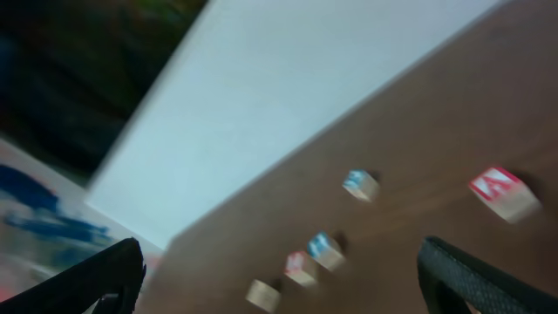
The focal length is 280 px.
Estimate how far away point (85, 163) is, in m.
1.064
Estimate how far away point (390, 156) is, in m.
0.427
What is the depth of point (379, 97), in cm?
56.6
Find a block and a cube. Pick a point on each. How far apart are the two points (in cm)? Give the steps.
Block: pixel (500, 190), depth: about 23.8 cm
Cube: pixel (361, 184), depth: about 39.6 cm
Gap across the image: about 7.3 cm
Depth gap = 39.6 - 23.8 = 15.8 cm
Total distance = sqrt(gap across the image^2 + depth gap^2) = sqrt(7.3^2 + 15.8^2) = 17.4 cm
